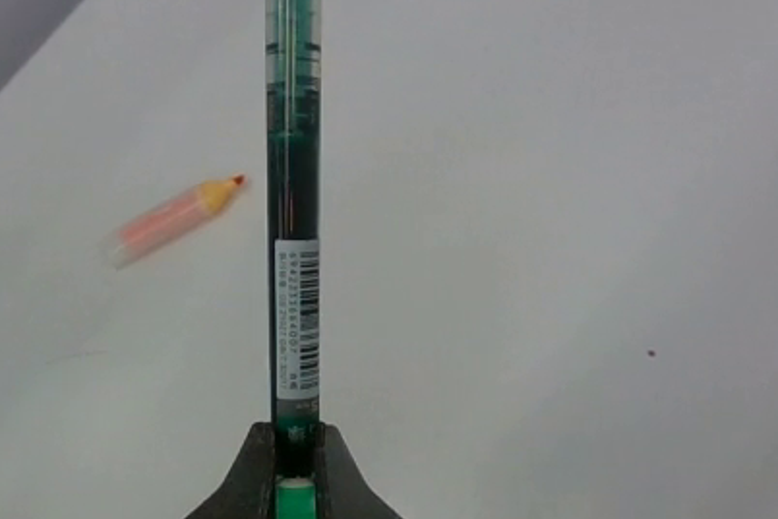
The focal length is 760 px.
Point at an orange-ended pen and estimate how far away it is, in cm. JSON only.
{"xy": [204, 202], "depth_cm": 46.5}
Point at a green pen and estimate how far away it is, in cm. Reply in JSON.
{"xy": [295, 53], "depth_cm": 12.9}
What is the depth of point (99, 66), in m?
0.587
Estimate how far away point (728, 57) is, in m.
0.380
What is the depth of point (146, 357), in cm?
44.5
